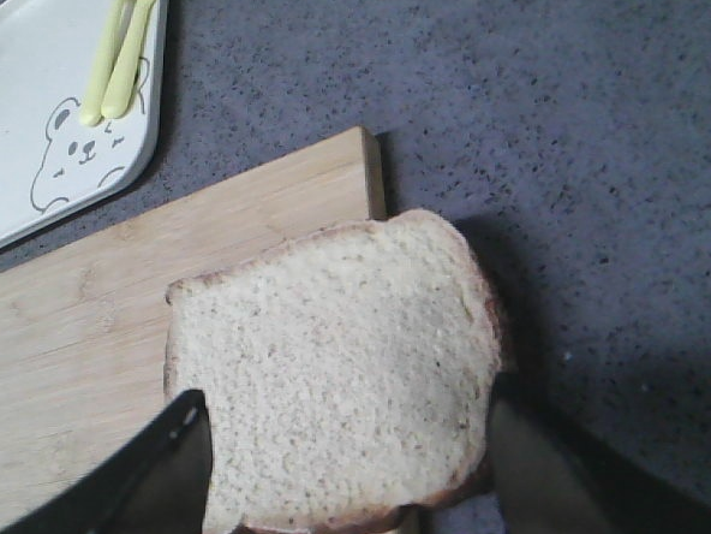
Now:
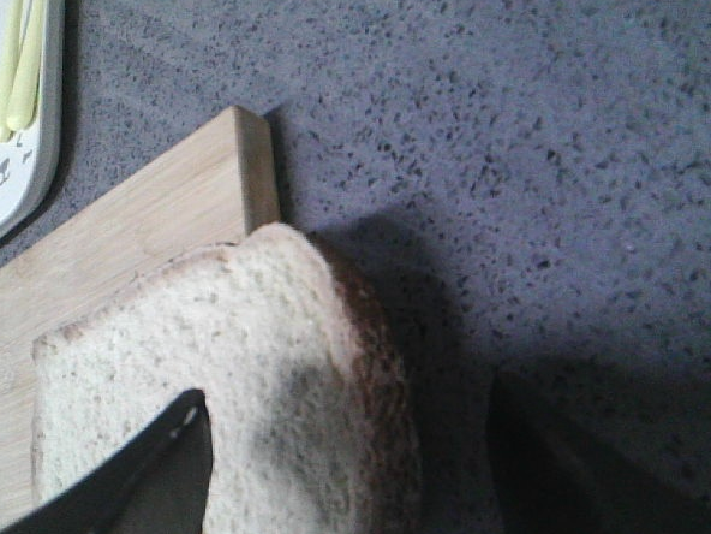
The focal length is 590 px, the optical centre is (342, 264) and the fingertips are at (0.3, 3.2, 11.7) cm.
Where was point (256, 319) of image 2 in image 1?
[400, 273]
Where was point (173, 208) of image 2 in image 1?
[298, 196]
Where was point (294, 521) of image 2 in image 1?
[432, 406]
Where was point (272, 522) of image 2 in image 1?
[412, 408]
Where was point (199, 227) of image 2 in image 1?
[324, 212]
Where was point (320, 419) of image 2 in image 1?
[454, 340]
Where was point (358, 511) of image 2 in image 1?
[488, 396]
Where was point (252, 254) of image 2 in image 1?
[399, 228]
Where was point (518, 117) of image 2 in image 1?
[589, 162]
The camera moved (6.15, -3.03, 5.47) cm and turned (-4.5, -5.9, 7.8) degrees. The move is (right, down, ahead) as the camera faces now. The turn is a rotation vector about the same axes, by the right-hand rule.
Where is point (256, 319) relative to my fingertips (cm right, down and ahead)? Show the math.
Same point in image 1: (400, 273)
Lens distortion: small
Without the rotation = (400, 273) rotated by (4.5, 5.9, -7.8) degrees = (460, 214)
Parallax in x = 460 - 256 = 204 px
Pixels from centre = 460 - 342 = 118 px
Depth = (focal length * move right - pixels from centre * move ahead) / parallax = (590 * 6.15 - 118 * 5.47) / 204 = (3628.5 - 645.46) / 204 = 2983.04 / 204 = 14.6 cm
Right of the camera = (x - centre x) * depth / focal length = (256 - 342) * 14.6 / 590 = -2.1 cm
Down from the camera = (y - centre y) * depth / focal length = (319 - 264) * 14.6 / 590 = 1.4 cm
Offset = (right, down, depth) - fingertips = (-2.1, 1.4, 14.6) - (0.3, 3.2, 11.7) = (-2.4, -1.8, 2.9) cm
Between the fingers? no
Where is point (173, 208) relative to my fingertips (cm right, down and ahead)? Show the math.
Same point in image 1: (298, 196)
Lens distortion: small
Without the rotation = (298, 196) rotated by (4.5, 5.9, -7.8) degrees = (346, 151)
Parallax in x = 346 - 173 = 173 px
Pixels from centre = 346 - 342 = 4 px
Depth = (focal length * move right - pixels from centre * move ahead) / parallax = (590 * 6.15 - 4 * 5.47) / 173 = (3628.5 - 21.88) / 173 = 3606.62 / 173 = 20.8 cm
Right of the camera = (x - centre x) * depth / focal length = (173 - 342) * 20.8 / 590 = -6.0 cm
Down from the camera = (y - centre y) * depth / focal length = (208 - 264) * 20.8 / 590 = -2.0 cm
Offset = (right, down, depth) - fingertips = (-6.0, -2.0, 20.8) - (0.3, 3.2, 11.7) = (-6.3, -5.2, 9.1) cm
Between the fingers? no
